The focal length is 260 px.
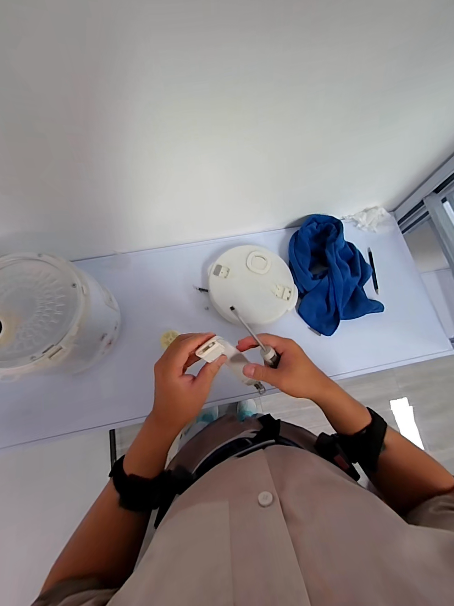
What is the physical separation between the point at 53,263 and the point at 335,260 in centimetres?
56.8

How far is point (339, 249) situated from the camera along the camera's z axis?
61.4 centimetres

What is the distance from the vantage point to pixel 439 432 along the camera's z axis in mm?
1742

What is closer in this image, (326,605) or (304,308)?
(326,605)

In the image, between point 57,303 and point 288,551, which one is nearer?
point 288,551

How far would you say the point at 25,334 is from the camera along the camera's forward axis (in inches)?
16.28

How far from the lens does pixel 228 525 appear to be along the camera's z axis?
0.253 metres

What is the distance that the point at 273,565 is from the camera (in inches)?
8.07

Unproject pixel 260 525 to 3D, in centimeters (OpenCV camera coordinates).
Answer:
(3.2, 20.9, 24.4)

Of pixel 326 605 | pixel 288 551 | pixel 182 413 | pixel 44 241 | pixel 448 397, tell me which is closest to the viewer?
pixel 326 605

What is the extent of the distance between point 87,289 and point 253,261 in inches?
14.41

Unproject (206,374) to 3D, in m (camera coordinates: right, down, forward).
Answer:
(-0.027, 0.099, 0.358)

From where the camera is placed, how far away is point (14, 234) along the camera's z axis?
0.550 meters

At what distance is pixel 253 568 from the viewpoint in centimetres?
20.6

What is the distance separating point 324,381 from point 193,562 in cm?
26.4

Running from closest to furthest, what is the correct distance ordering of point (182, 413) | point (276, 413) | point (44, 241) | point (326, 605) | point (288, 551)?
point (326, 605), point (288, 551), point (182, 413), point (44, 241), point (276, 413)

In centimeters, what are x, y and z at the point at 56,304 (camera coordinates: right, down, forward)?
(-27.5, 0.2, 41.7)

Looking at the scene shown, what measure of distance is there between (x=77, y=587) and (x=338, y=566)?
0.935 ft

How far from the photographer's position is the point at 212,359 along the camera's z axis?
14.07 inches

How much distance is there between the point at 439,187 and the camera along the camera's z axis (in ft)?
2.033

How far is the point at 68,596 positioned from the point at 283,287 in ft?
1.881

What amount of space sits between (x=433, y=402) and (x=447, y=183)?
5.647 ft

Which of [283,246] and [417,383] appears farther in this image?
[417,383]
